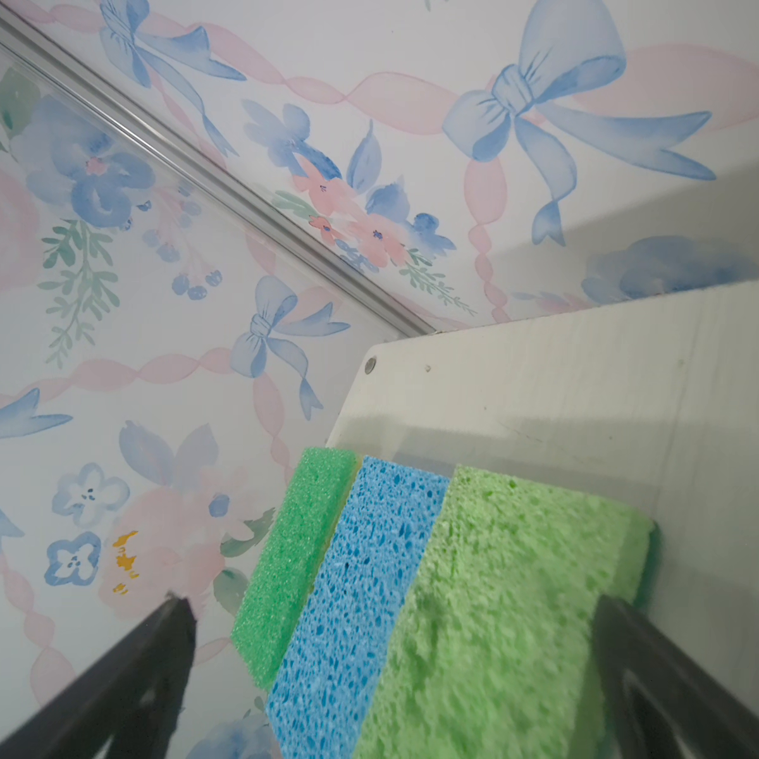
Measured in the wrist cam image, the light green sponge @ <490, 678>'s vertical distance from the end effector's aim line is 2.9 centimeters down.
From the end effector fingertips to the blue sponge @ <334, 660> it is 10.0 centimeters.
The fingertips would come level with the light green sponge @ <490, 678> after a forward move of 0.6 centimeters.
